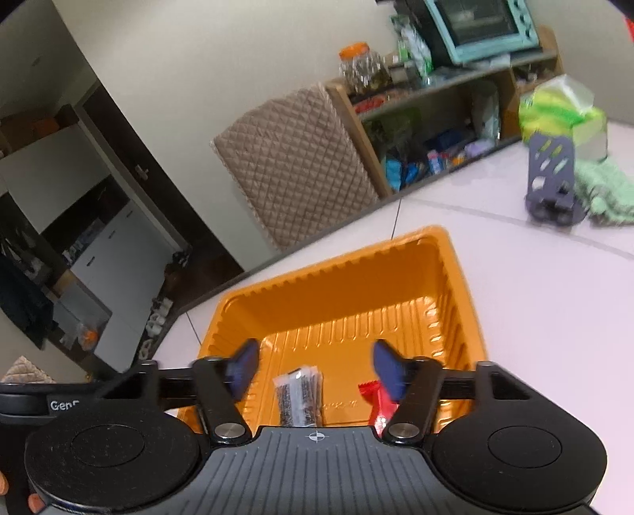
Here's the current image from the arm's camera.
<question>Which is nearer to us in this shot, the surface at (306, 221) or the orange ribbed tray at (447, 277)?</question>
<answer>The orange ribbed tray at (447, 277).</answer>
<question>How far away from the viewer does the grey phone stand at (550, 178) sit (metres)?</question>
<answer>0.237 m.</answer>
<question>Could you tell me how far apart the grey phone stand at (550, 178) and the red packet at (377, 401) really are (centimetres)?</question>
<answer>29.4 cm.</answer>
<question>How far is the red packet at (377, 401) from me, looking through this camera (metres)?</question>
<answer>0.212 m.</answer>
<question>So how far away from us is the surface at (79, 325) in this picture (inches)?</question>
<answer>64.3 in.</answer>
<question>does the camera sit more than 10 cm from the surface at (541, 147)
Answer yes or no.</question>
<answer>Yes.</answer>
